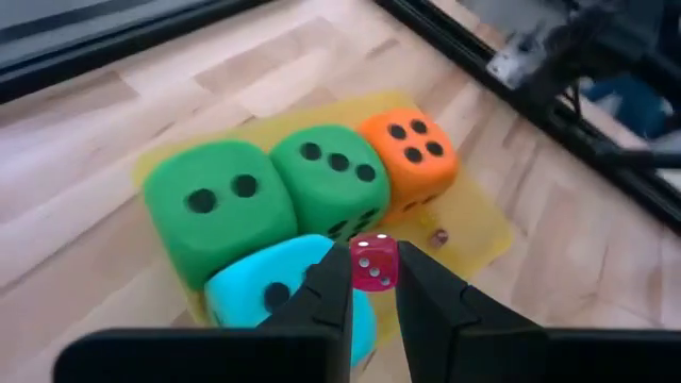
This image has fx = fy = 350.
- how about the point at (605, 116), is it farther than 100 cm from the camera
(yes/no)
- No.
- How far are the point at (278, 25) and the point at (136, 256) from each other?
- 33.0 cm.
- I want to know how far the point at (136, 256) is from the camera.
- 25.3 cm.
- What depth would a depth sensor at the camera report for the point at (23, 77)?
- 27.8 cm.
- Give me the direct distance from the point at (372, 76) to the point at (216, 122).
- 21.5 cm.
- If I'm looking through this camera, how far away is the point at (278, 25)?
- 43.9 cm.
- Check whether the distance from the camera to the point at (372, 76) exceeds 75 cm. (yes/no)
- No.
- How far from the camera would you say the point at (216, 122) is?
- 33.5 cm.
